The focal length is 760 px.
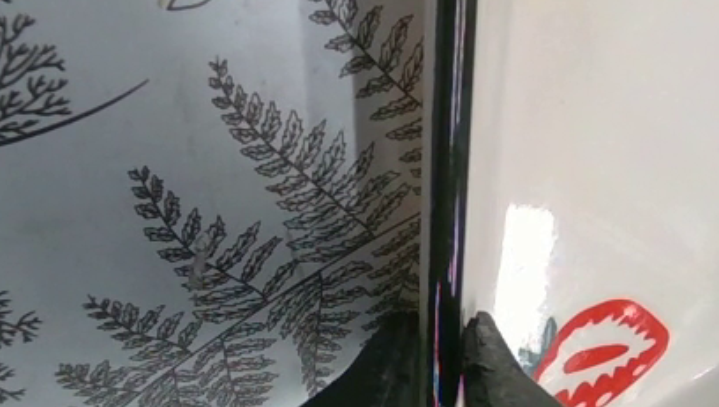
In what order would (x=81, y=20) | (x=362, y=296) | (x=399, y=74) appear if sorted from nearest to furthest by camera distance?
(x=81, y=20) → (x=399, y=74) → (x=362, y=296)

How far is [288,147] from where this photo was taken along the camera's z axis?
0.115 m

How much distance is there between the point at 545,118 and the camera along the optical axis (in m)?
0.136

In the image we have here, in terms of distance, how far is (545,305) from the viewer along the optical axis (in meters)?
0.166

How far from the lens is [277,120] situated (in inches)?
4.41

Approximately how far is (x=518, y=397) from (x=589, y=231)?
2.95 inches

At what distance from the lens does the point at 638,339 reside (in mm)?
199

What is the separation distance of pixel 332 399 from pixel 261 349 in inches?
1.52

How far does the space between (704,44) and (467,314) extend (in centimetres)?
7.3

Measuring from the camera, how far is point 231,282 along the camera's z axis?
0.123 metres

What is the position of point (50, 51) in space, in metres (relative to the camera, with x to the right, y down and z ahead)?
(-0.035, -0.017, 0.093)

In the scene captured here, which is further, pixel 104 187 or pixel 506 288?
pixel 506 288

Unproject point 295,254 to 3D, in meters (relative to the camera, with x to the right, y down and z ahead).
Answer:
(-0.010, 0.009, 0.127)

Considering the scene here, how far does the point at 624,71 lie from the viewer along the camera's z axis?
14.1 cm

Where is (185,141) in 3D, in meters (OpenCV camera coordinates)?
(-0.023, -0.008, 0.107)

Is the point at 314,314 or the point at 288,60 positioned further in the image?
the point at 314,314

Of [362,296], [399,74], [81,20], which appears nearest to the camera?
[81,20]

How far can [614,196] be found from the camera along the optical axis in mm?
159

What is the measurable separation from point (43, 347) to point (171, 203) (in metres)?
0.028

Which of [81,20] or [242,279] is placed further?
[242,279]

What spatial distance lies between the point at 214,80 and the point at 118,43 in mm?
13

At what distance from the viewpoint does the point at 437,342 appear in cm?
13.7

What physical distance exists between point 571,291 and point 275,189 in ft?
0.270
